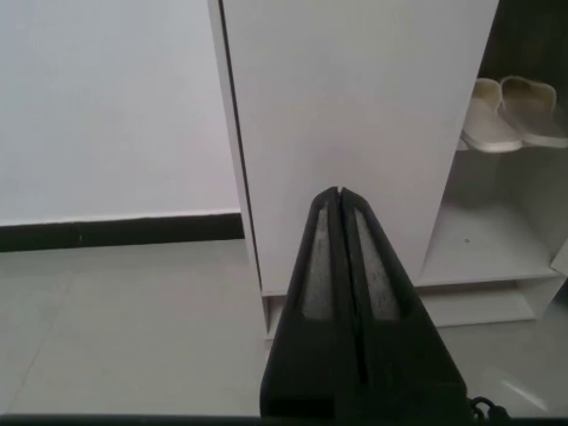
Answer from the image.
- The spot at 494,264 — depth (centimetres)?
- 61.5 cm
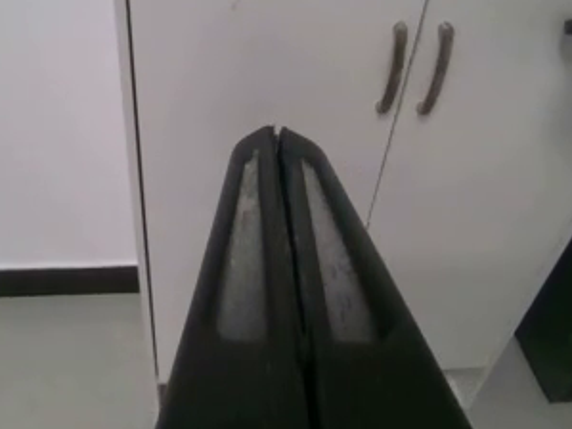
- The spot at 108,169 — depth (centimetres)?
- 93.2 cm
